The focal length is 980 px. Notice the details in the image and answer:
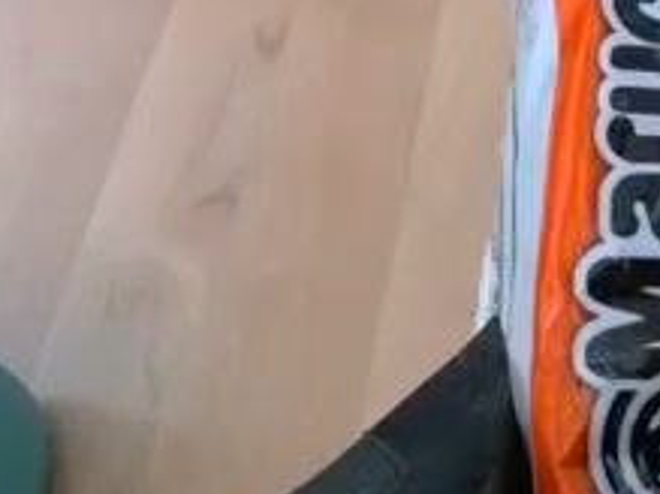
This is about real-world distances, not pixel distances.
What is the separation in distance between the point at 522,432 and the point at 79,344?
186 mm

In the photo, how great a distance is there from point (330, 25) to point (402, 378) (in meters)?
0.107

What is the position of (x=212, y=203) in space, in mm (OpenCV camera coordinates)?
(-27, -11, 252)

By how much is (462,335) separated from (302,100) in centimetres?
8.6

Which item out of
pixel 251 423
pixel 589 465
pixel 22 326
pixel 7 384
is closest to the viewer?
pixel 589 465

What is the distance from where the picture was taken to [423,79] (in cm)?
23.4

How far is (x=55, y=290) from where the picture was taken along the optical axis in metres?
0.267

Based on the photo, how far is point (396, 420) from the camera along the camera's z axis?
81 millimetres

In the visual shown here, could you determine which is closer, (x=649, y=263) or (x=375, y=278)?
(x=649, y=263)

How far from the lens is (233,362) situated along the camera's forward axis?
0.734 ft

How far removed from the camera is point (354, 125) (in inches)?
9.43

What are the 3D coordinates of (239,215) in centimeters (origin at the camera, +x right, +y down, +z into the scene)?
(-2.0, -0.8, 24.5)

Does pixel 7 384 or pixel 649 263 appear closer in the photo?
pixel 649 263

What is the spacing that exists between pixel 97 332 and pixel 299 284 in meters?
0.055

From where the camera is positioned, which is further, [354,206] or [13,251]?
[13,251]

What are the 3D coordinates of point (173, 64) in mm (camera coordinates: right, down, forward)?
(-42, -51, 289)

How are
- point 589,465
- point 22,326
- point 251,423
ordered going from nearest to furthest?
point 589,465, point 251,423, point 22,326

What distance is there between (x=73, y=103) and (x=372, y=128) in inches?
4.22

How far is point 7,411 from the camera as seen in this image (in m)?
0.226

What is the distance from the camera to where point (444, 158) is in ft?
0.718

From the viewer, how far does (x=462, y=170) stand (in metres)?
0.215

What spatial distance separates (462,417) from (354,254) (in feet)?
0.460

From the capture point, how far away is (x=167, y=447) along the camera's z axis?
22.2 cm
